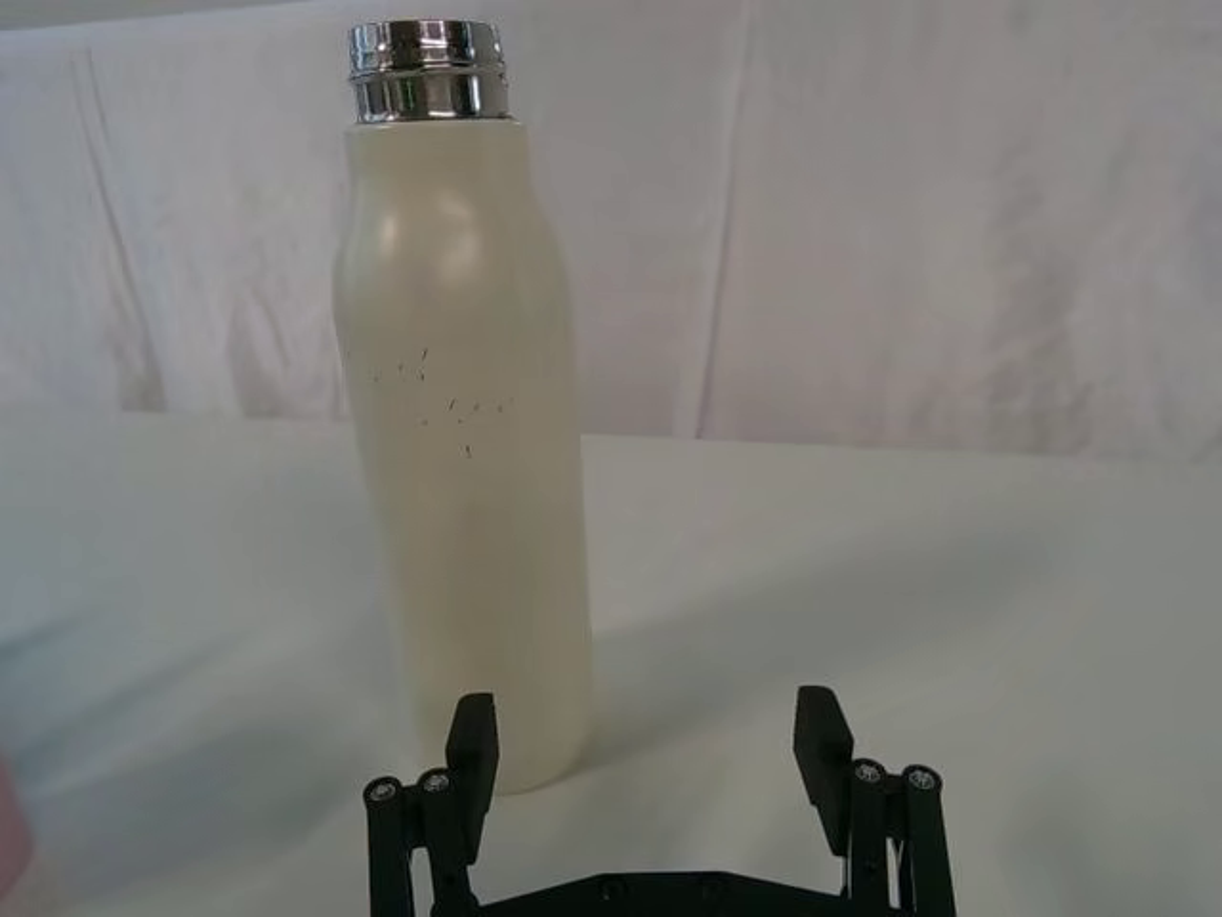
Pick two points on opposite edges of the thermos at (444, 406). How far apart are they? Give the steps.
Real span ~ 6.3 cm
Edges: (354, 417), (575, 391)
Span in pixels = sqrt((575 - 354)**2 + (417 - 391)**2) = 223 px
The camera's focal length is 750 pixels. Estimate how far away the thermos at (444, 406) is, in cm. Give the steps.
Distance = focal length * real span / span in pixels = 750 * 6.3 / 223 = 21.2 cm
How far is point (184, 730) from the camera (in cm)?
28.1
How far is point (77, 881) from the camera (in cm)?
22.3
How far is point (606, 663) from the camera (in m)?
0.31
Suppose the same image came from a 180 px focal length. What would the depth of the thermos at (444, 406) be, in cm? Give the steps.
Distance = focal length * real span / span in pixels = 180 * 6.3 / 223 = 5.1 cm
